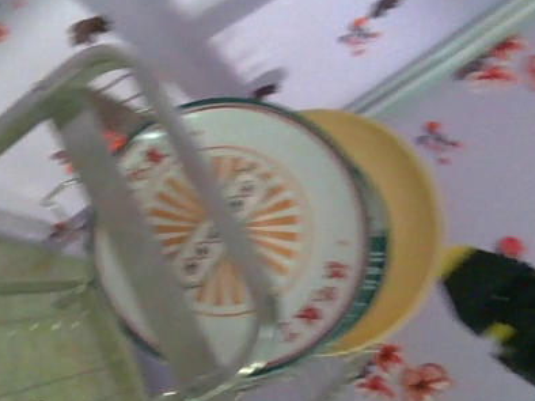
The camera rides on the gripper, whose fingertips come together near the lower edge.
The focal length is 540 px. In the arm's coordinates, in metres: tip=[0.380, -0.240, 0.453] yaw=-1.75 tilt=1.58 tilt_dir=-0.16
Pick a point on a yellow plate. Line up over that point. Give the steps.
Yellow plate: pixel (375, 150)
Where the gripper would land: below the image
Error right in the image ≈ 0.132 m
Error up in the image ≈ 0.330 m
Image right, in the arm's axes = (cos(yaw), sin(yaw)) = (cos(-1.75), sin(-1.75)) = (-0.178, -0.984)
Image up, in the arm's axes = (-sin(yaw), cos(yaw)) = (0.984, -0.178)
Move = error right × image right + error up × image up = 0.132 × (-0.178, -0.984) + 0.330 × (0.984, -0.178) = (0.301, -0.189) m
Target = tip + move = (0.380, -0.240) + (0.301, -0.189) = (0.681, -0.429) m
Distance to move = √(0.301² + (-0.189)²) = 0.355 m
Lined up already (within 0.02 m)? 0.355 ≥ 0.02, so no
